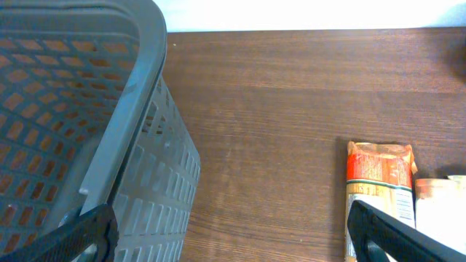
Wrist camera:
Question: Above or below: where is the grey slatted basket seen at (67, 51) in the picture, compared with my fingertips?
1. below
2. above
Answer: 2

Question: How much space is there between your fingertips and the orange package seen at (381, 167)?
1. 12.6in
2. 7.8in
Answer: 1

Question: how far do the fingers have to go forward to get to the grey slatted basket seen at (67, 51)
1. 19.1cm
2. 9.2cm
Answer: 1

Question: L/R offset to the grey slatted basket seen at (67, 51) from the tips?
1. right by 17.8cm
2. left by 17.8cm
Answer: 2

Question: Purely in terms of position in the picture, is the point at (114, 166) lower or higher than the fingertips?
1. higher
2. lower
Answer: 1

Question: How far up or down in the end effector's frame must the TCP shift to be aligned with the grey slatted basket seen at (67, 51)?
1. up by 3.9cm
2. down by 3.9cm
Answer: 1

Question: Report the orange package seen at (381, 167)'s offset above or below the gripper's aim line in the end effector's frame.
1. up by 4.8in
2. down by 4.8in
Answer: 2

